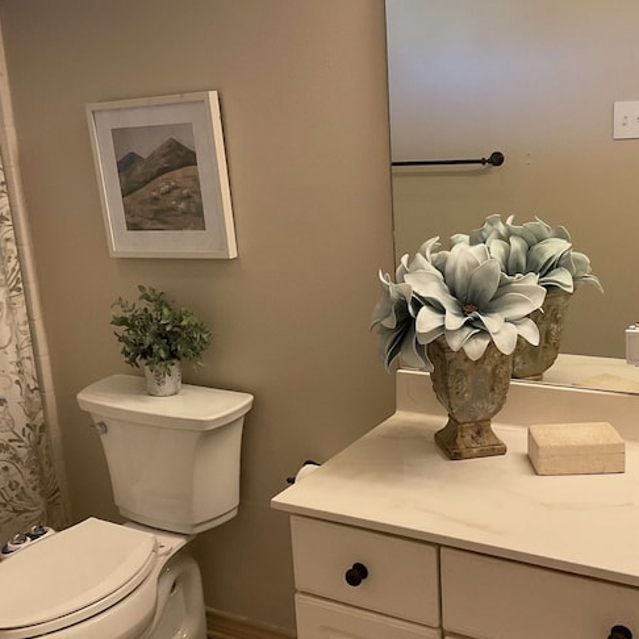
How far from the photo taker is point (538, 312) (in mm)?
1644

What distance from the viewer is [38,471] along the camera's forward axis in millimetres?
2522

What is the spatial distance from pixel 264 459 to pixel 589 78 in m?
1.21

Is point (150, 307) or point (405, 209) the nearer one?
point (405, 209)

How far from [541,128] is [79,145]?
126 centimetres

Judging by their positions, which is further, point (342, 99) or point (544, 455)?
point (342, 99)

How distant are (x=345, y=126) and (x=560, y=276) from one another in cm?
61

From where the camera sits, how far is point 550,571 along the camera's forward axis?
124 cm

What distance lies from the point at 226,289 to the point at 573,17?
1.04m

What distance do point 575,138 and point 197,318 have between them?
1.06 m

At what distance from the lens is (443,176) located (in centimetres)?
178

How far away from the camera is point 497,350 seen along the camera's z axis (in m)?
1.51

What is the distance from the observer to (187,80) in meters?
2.10

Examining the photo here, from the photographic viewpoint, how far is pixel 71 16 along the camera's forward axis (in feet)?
7.30

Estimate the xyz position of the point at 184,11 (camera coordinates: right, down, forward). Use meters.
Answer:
(-0.32, -0.74, 2.06)

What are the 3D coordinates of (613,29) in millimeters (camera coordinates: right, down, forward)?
(525, -518, 1552)

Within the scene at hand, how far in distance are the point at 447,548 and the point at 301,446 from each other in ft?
2.80

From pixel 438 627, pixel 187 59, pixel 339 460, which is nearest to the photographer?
pixel 438 627

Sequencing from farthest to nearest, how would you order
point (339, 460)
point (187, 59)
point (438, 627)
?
point (187, 59) → point (339, 460) → point (438, 627)

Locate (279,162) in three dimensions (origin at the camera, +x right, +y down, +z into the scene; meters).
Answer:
(-0.09, -0.37, 2.01)

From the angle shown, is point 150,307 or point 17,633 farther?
point 150,307

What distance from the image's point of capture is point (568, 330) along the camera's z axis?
1.67m

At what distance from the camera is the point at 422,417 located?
183 centimetres
